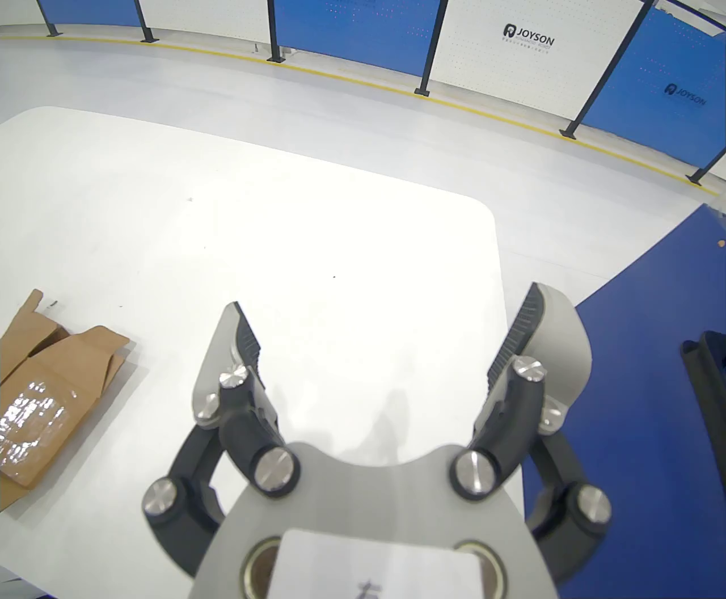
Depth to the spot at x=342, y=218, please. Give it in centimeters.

It's 42.9 cm away.

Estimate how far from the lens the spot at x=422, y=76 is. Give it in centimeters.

I'd estimate 251.2 cm.

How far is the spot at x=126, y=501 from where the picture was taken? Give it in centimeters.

Around 18.9 cm.

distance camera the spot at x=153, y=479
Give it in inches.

The spot at x=153, y=479 sits about 7.9 in away.

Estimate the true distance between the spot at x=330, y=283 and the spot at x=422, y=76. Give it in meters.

Roughly 2.926 m in a straight line.

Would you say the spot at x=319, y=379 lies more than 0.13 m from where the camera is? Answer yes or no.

yes

